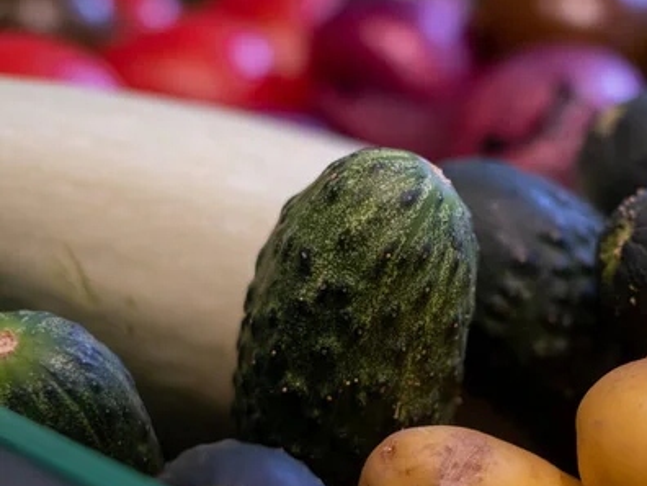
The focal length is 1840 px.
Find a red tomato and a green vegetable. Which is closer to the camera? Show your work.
Red tomato: pixel (200, 59), depth: about 72.3 cm
Green vegetable: pixel (358, 313), depth: about 43.3 cm
Depths: 43.3 < 72.3
Answer: green vegetable
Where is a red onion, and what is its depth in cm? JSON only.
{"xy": [543, 105], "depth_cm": 64.9}
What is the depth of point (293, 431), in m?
0.442
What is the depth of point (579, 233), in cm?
48.6
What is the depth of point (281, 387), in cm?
43.9
